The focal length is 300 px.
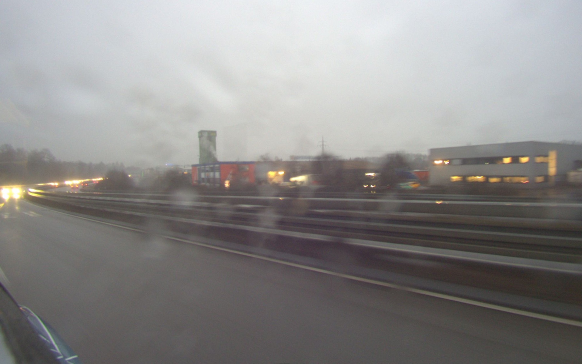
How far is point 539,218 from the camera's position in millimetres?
4260

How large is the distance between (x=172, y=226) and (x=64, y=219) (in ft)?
25.6

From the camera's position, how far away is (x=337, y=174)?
30.3 metres

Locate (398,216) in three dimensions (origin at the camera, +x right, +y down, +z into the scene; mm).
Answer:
(2131, 657, 5748)

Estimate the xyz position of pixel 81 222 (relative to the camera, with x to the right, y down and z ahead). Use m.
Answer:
(-8.95, 1.77, 13.17)

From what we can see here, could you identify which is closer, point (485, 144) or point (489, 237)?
point (489, 237)

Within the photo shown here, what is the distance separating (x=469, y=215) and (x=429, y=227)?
722 millimetres

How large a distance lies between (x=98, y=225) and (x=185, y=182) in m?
37.2

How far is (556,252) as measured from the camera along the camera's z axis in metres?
3.98

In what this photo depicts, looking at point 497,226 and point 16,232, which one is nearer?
point 497,226

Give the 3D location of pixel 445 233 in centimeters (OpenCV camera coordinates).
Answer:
(254, 81, 484)

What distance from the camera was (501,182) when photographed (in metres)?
22.6

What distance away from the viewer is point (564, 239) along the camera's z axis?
12.9 feet

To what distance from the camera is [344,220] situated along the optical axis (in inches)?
256

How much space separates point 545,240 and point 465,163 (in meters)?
72.2

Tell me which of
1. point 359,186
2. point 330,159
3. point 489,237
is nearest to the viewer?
point 489,237

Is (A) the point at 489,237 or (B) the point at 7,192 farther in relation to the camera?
(B) the point at 7,192

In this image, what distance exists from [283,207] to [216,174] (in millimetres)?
74027

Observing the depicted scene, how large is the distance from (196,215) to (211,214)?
949mm

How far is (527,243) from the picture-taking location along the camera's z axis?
4.19 m

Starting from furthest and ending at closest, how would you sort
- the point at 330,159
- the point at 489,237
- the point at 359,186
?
the point at 330,159 > the point at 359,186 > the point at 489,237

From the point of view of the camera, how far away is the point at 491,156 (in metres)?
62.2

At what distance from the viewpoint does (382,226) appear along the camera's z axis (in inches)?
220
